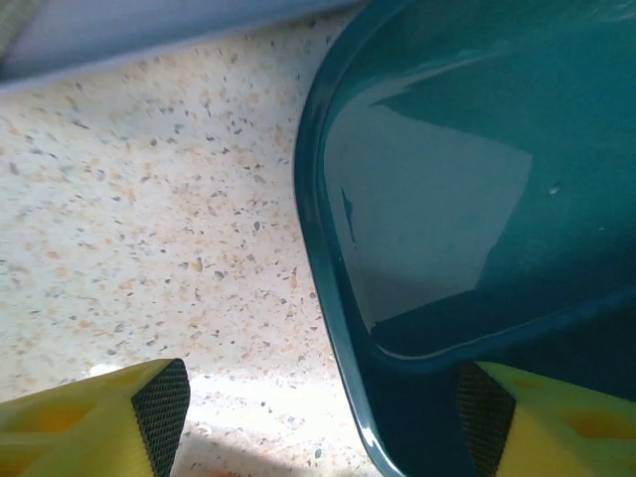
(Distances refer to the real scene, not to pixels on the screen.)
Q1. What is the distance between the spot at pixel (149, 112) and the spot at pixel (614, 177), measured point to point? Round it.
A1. 21 cm

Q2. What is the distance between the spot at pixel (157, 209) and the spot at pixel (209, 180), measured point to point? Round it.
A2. 2 cm

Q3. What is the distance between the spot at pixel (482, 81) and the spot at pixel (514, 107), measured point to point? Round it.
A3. 2 cm

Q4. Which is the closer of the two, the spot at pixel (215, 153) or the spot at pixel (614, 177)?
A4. the spot at pixel (215, 153)

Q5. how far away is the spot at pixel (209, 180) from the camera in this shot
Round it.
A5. 15 cm

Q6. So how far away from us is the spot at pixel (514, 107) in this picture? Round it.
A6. 16 cm

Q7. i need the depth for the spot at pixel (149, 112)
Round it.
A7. 14 cm

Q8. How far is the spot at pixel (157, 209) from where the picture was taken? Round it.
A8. 15 cm

